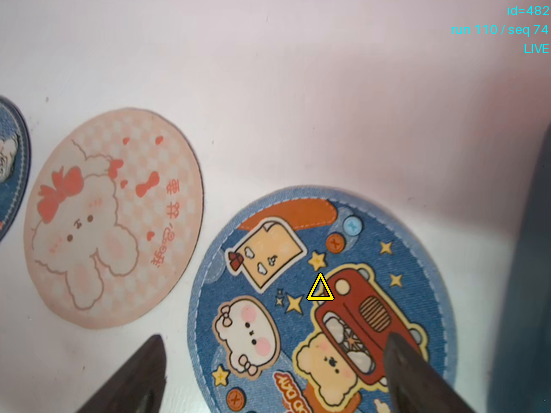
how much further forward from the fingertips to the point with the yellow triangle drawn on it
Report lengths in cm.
roughly 9.0 cm
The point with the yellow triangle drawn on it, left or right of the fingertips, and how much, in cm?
right by 2.9 cm
